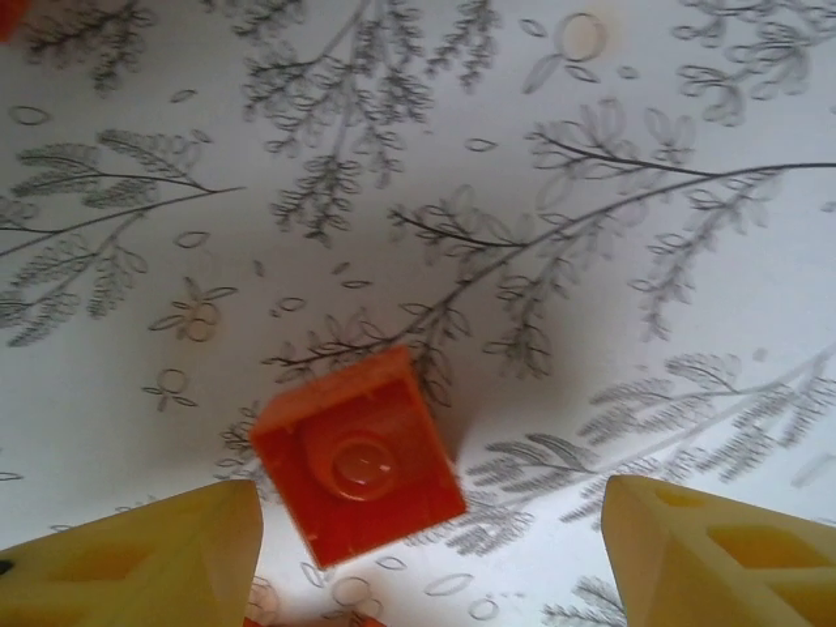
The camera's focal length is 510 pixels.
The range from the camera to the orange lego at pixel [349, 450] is 9.8 cm.
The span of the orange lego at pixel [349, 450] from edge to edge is 3.1 cm.
